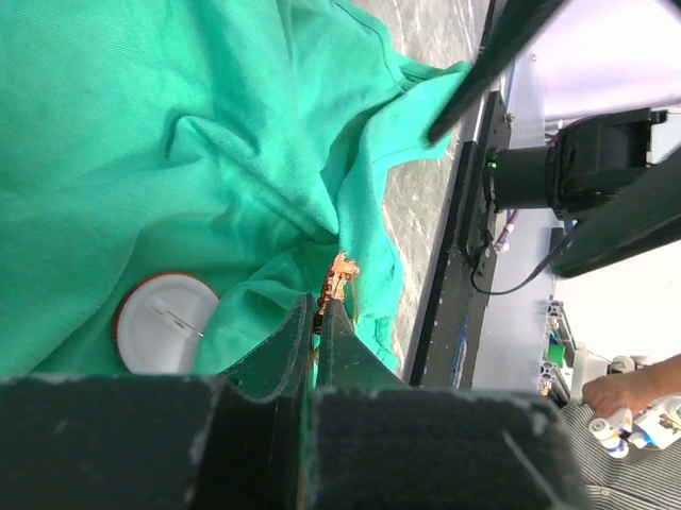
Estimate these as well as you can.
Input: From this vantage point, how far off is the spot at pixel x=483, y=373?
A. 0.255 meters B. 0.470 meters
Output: B
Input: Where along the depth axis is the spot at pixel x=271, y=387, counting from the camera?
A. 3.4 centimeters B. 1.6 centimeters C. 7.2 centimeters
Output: C
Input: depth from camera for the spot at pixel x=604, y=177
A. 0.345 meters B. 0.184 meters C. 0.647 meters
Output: A
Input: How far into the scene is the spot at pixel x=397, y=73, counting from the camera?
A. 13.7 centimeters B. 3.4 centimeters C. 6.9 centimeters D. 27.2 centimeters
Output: D
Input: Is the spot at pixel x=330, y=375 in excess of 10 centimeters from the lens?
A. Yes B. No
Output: B
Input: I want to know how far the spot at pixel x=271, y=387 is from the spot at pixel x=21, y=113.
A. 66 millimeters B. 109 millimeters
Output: B
